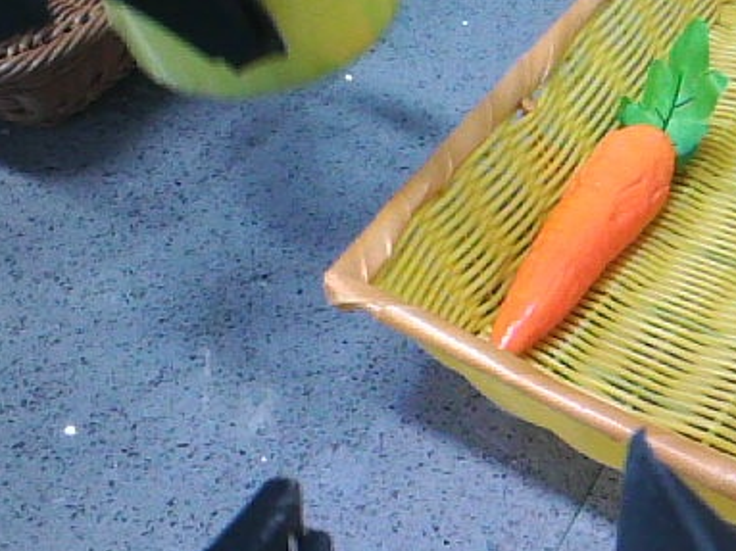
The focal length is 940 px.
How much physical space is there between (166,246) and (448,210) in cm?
14.0

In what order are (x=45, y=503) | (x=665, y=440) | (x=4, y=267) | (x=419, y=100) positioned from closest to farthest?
(x=665, y=440) → (x=45, y=503) → (x=4, y=267) → (x=419, y=100)

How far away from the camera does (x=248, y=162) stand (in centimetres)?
46.7

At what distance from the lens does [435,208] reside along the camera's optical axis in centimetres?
34.7

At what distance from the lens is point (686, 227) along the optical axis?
0.41m

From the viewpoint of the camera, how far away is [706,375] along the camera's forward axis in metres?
0.36

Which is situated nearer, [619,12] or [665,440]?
[665,440]

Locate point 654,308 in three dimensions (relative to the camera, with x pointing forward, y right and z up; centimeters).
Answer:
(38.2, 11.8, -1.3)

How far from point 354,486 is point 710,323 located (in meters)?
0.16

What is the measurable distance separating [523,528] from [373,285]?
10.3 cm

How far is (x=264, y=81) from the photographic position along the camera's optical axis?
32.9cm

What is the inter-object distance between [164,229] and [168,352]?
71 mm

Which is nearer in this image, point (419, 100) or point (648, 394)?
point (648, 394)

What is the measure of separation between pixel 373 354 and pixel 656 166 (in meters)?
0.14

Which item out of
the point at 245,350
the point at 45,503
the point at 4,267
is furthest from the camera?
the point at 4,267

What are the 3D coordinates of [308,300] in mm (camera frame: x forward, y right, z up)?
(405, -25, -11)

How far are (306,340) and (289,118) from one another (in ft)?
0.48

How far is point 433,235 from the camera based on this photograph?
0.35 metres

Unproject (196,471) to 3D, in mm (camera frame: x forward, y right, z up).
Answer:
(350, -62, -71)

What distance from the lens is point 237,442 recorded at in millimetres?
358

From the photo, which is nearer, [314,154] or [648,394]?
[648,394]

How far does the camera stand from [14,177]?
45.9cm

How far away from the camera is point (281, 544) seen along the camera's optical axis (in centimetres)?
9.5
